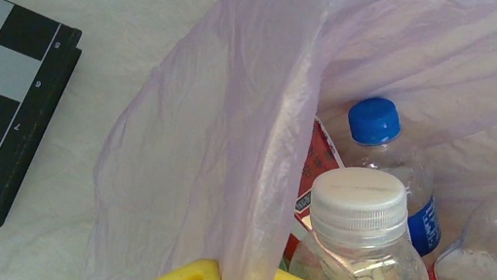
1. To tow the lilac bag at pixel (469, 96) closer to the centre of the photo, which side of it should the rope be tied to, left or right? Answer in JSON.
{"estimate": "left"}
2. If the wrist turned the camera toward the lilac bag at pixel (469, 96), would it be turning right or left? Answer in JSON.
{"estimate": "right"}
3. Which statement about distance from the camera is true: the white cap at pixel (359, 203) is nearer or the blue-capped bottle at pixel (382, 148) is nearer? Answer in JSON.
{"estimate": "the white cap is nearer"}
